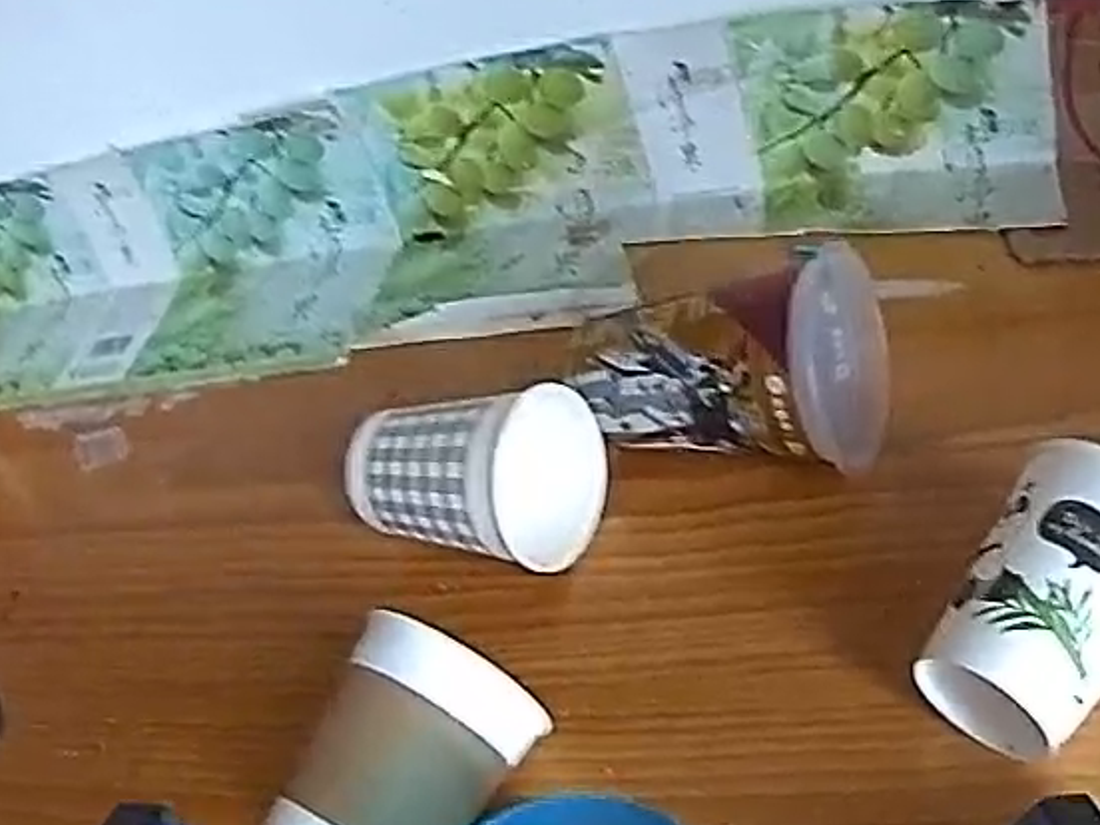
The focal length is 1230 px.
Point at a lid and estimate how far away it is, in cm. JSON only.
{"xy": [843, 361], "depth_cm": 45.8}
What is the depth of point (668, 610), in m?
0.459
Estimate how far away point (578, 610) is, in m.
0.470
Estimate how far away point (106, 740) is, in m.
0.480
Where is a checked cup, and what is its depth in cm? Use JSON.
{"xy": [483, 475], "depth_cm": 44.5}
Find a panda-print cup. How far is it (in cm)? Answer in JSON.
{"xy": [1061, 594], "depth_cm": 34.9}
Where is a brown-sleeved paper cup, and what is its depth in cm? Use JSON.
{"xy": [407, 754], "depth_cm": 37.3}
